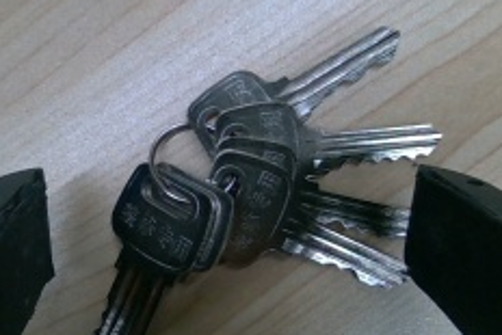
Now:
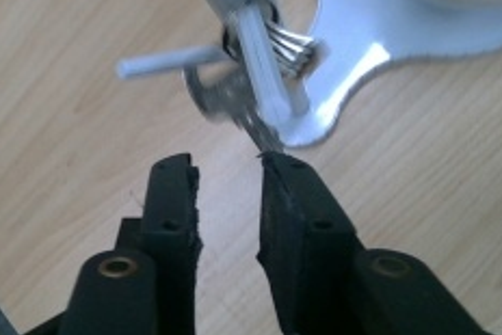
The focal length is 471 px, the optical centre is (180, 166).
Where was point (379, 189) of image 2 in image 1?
out of view
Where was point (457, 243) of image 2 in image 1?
out of view
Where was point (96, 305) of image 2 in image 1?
on the gripper
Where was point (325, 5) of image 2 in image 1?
out of view
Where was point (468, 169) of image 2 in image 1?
out of view
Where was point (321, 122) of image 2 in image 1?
out of view
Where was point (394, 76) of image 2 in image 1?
out of view
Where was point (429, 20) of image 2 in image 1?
out of view
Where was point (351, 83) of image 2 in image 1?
out of view
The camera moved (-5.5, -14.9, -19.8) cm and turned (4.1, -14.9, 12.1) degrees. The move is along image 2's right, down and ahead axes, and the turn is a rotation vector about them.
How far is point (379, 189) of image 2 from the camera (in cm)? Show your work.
In image 1: out of view, so can't triangulate
Estimated depth ≈ 30.0 cm
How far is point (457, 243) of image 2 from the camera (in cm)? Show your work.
In image 1: out of view, so can't triangulate
Estimated depth ≈ 28.5 cm
